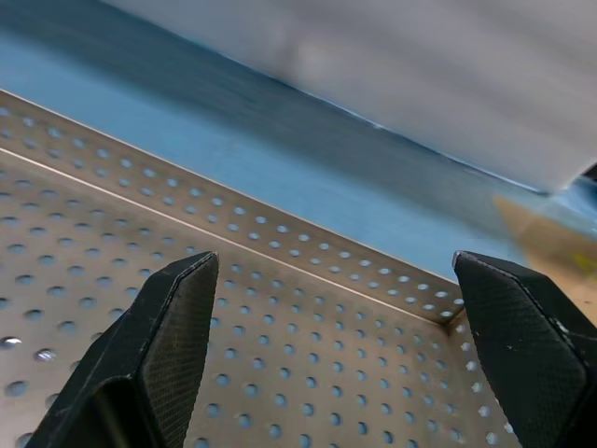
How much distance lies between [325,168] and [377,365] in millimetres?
220

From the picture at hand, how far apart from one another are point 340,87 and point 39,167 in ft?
1.335

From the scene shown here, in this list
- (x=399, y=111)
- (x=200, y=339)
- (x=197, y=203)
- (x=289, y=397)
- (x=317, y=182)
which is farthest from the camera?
(x=399, y=111)

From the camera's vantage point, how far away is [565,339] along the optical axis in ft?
0.203

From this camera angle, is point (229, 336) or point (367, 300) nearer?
point (229, 336)

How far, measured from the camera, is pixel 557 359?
0.063 metres

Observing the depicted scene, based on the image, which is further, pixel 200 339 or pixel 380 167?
pixel 380 167

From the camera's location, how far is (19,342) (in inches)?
5.82

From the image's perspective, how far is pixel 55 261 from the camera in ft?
0.596

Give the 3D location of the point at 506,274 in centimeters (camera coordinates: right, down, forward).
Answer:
(4.7, 1.1, 8.0)

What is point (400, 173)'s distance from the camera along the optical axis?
45.6cm

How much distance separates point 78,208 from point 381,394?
8.02 inches

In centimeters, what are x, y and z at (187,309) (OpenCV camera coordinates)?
(-2.3, 1.8, 7.8)

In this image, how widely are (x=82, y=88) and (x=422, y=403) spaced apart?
35.5cm

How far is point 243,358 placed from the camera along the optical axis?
0.183 meters

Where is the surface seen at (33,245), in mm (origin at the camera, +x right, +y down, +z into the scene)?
(-133, 11, 183)

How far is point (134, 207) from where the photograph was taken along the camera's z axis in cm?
23.1

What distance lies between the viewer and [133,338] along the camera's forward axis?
2.44 inches

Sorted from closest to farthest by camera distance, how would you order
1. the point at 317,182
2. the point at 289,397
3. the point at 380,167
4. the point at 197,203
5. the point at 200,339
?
the point at 200,339
the point at 289,397
the point at 197,203
the point at 317,182
the point at 380,167

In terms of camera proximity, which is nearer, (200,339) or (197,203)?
(200,339)

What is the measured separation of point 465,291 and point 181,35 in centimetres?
52.7

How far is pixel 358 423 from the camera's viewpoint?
0.183 metres

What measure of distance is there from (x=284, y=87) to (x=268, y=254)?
0.348 metres
